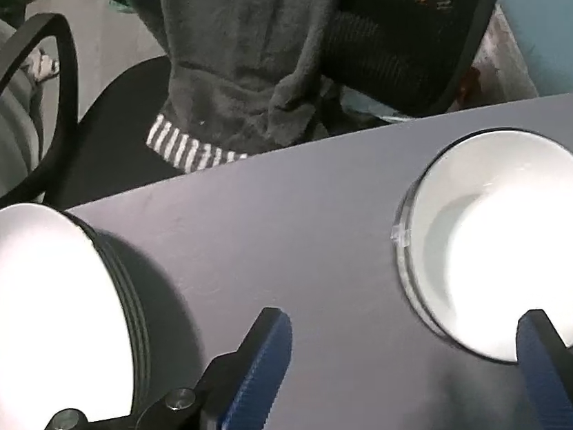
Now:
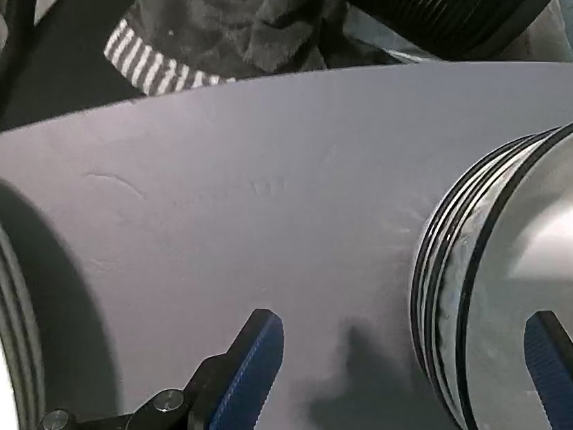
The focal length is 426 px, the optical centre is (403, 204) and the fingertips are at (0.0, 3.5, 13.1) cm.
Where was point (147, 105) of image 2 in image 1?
[188, 181]
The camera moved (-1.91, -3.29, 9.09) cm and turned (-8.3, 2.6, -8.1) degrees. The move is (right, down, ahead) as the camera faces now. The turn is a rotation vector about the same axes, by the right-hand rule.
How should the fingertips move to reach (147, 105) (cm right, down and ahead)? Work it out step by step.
In image 1: (188, 181)
Lens distortion: too large to triangulate
Estimated depth ≈ 15.0 cm
Right of the camera ≈ -10.6 cm
Down from the camera ≈ -4.1 cm
Offset = (right, down, depth) - fingertips = (-10.6, -4.1, 15.0) - (0.0, 3.5, 13.1) = (-10.6, -7.6, 1.9) cm
Between the fingers? no
